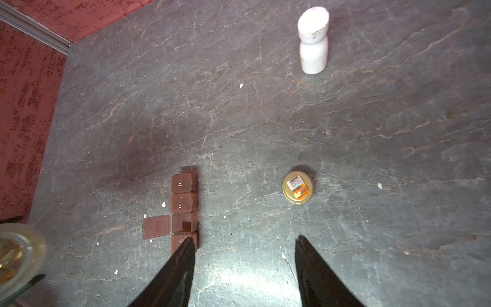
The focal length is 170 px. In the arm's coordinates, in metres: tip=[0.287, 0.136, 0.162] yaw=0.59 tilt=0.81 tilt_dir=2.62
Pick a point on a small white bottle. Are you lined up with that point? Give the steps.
Small white bottle: pixel (312, 24)
Where the gripper would land if lowered straight down: (289, 216)
Gap right in the picture ~ 0.050 m
Gap up in the picture ~ 0.192 m
Picture right, in the arm's axes = (cos(yaw), sin(yaw)) = (cos(0.59), sin(0.59)) = (0.831, 0.556)
Picture up, in the arm's axes = (-sin(yaw), cos(yaw)) = (-0.556, 0.831)
Move = gap right * picture right + gap up * picture up = 0.050 * (0.831, 0.556) + 0.192 * (-0.556, 0.831) = (-0.065, 0.187) m
New position = tip + move = (0.287, 0.136) + (-0.065, 0.187) = (0.222, 0.323) m
Length of the move = sqrt((-0.065)**2 + 0.187**2) = 0.198 m
Lined up (within 0.02 m)? 0.198 >= 0.02, so no
